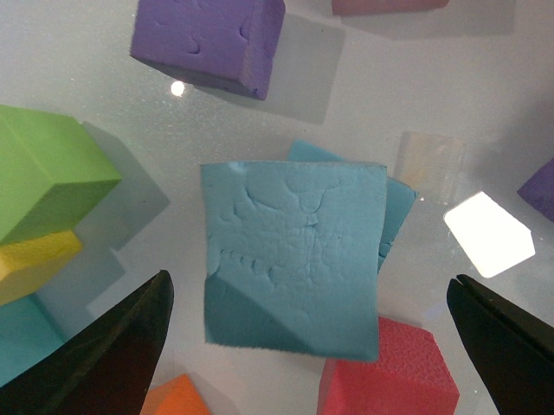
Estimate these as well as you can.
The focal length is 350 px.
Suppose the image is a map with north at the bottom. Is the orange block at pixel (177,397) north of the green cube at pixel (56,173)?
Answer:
yes
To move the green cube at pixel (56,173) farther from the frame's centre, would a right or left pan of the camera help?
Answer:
right
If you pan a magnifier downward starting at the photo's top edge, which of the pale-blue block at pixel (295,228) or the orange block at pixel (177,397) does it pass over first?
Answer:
the pale-blue block
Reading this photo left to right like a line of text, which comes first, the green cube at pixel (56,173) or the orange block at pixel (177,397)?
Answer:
the green cube
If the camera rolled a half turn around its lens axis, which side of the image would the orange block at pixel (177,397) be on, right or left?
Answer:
right
